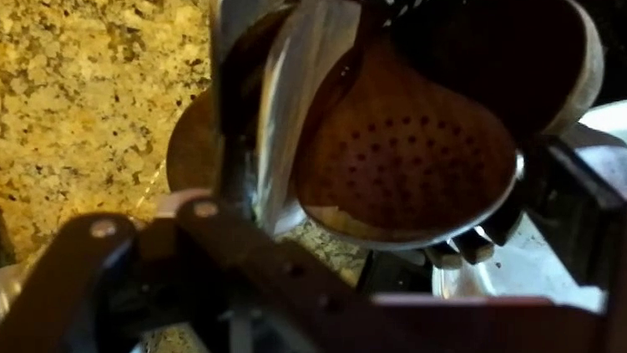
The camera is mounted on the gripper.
1. Can you estimate how wide the perforated spoon at 409,165 actually is? Say it as you would aloud.
seven centimetres
2. How far from the camera would you say the perforated spoon at 409,165 is? Say it as you would aloud.
twenty-three centimetres
